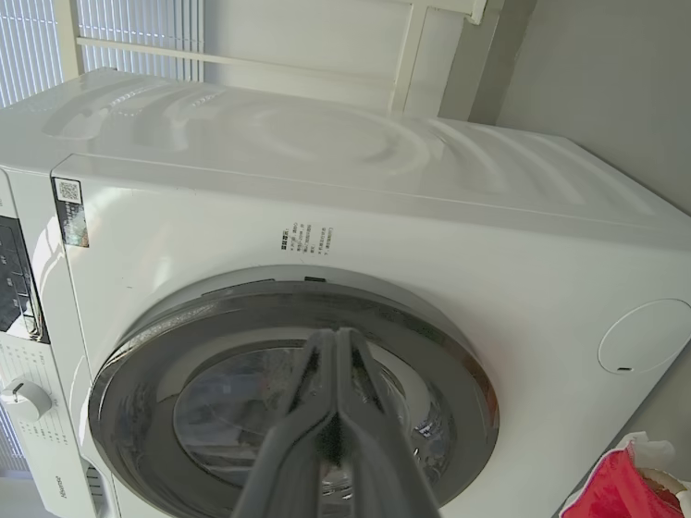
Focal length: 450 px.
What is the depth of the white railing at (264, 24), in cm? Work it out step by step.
Physical size: about 80.4 cm
Edge pixels: (57, 24), (423, 24)
Size in pixels = 423 - 57 = 366 px
Distance from the camera = focal length * physical size / size in pixels = 450 * 80.4 / 366 = 98.9 cm
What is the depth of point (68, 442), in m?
0.570
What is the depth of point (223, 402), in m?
0.526
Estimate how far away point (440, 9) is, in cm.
99.0
